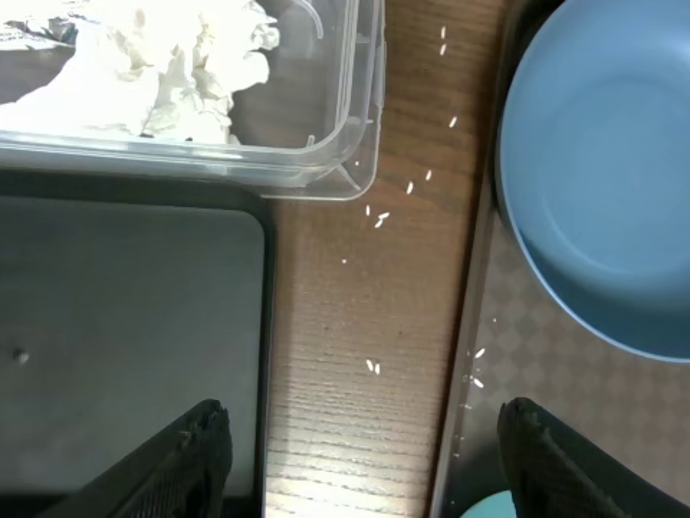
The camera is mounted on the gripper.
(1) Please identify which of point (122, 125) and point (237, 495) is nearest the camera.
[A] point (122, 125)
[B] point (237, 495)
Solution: [A]
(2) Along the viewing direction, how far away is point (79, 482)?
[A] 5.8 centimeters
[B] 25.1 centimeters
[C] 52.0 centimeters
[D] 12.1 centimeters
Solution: [B]
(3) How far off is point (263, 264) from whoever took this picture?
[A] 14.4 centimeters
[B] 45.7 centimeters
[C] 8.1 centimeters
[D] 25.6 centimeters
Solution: [D]
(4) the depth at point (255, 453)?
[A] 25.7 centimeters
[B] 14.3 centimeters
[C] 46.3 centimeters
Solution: [A]
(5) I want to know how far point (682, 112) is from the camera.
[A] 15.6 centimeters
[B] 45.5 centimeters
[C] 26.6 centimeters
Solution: [C]
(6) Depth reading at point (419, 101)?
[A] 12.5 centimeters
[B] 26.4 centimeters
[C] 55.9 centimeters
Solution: [B]
